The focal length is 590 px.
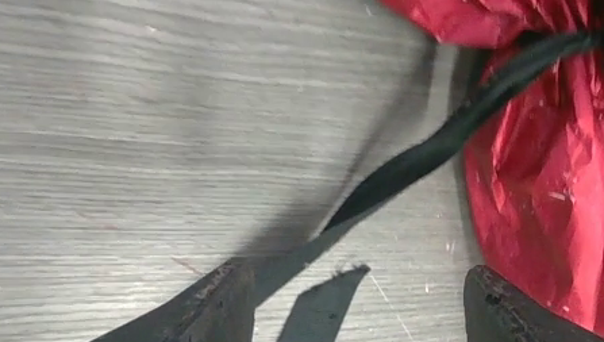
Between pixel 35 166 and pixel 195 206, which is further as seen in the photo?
pixel 195 206

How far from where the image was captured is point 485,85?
0.21 meters

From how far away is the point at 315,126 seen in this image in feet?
0.78

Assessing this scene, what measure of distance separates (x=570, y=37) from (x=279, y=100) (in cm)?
10.9

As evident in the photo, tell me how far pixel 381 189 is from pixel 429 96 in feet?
0.16

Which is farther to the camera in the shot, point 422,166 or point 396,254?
point 396,254

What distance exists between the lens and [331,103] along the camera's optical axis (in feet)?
0.78

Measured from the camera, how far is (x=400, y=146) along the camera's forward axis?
0.25 meters

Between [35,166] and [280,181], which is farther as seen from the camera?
[280,181]

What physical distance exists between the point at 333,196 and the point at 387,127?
0.04 meters

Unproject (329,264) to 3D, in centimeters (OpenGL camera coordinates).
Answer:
(1.2, -4.0, -24.9)

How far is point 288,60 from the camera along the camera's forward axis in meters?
0.23

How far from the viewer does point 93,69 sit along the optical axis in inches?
8.13

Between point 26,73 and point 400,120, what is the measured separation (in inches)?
5.52

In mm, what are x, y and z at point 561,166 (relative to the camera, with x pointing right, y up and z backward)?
(97, 2, -209)

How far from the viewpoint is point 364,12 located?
23.7 centimetres

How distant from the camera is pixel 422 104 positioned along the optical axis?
252mm

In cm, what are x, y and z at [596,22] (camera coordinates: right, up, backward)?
(10.3, 5.2, -19.6)

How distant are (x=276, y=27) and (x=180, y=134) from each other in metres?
0.05

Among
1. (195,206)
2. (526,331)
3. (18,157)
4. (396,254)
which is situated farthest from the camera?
(396,254)

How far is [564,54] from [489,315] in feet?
0.41

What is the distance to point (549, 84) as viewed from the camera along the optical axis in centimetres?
21.2

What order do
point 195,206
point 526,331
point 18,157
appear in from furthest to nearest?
point 195,206 → point 18,157 → point 526,331
